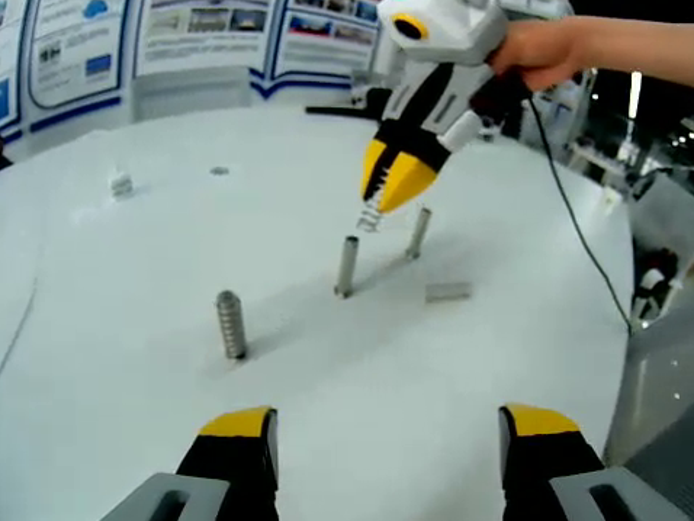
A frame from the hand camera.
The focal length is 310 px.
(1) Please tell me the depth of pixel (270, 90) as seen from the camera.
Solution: Approx. 2001 mm
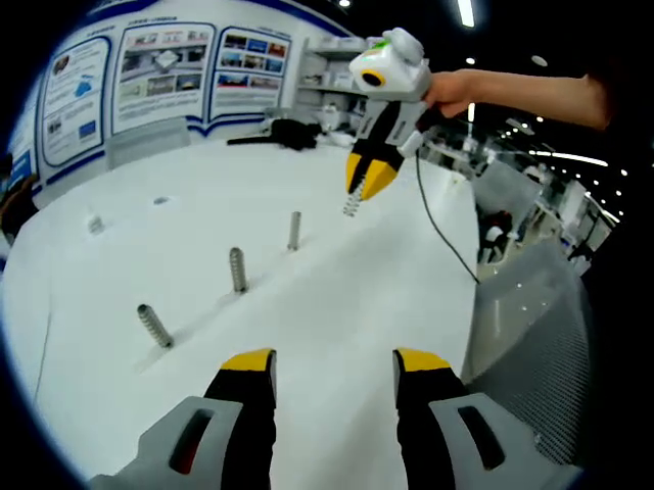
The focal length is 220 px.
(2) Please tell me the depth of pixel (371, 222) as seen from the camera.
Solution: Approx. 425 mm
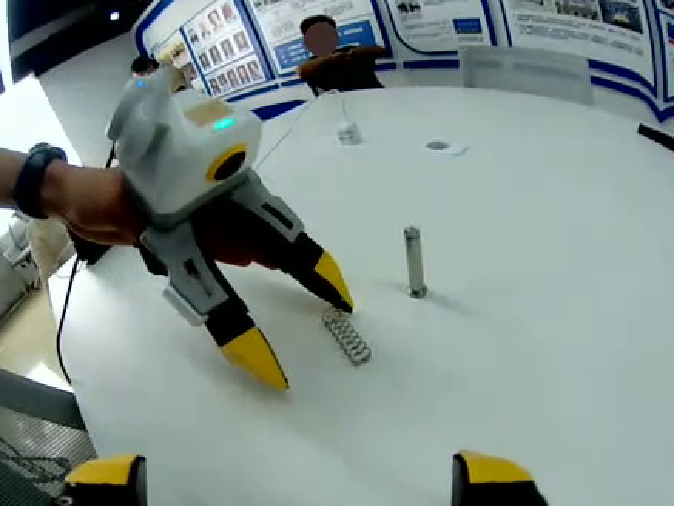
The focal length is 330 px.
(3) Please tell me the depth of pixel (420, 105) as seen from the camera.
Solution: Approx. 756 mm
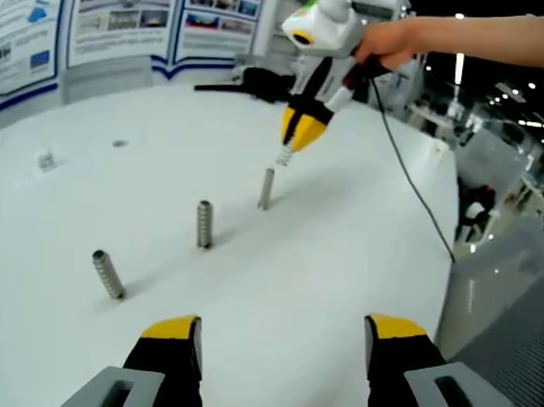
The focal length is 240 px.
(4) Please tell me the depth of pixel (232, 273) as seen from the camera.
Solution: Approx. 231 mm
